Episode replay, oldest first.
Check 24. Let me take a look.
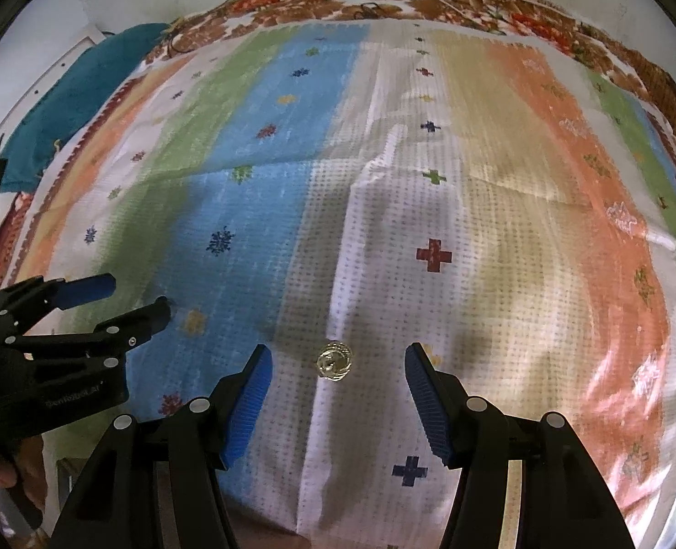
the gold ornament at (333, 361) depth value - 0.137 m
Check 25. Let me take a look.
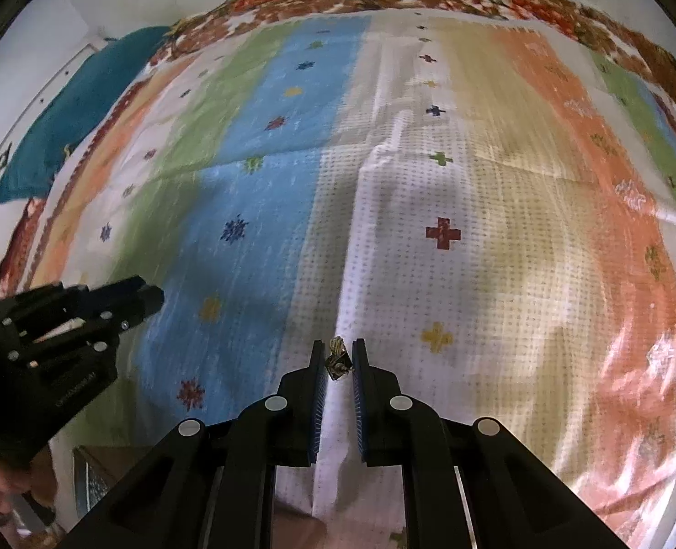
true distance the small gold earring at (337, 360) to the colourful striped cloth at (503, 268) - 0.101 m
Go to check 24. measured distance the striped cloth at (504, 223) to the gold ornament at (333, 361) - 0.131 m
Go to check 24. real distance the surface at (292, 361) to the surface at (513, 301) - 0.124 m
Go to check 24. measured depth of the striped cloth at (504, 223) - 0.152 m
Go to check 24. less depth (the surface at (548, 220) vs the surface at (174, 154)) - the surface at (548, 220)
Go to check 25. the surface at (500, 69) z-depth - 0.210 m
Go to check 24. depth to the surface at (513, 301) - 0.133 m
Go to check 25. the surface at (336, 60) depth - 0.255 m
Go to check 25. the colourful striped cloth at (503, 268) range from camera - 0.135 m
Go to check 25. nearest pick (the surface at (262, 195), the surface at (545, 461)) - the surface at (545, 461)
